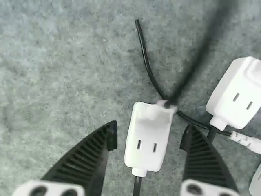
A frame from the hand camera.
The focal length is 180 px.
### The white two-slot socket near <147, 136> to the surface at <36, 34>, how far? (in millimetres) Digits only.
125

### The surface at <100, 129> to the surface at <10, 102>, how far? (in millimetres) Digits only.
97

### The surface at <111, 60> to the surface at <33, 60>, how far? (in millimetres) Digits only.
66

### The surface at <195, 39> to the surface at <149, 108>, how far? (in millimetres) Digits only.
71

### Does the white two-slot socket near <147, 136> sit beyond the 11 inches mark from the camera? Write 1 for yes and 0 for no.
0

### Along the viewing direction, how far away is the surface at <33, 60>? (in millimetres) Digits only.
156

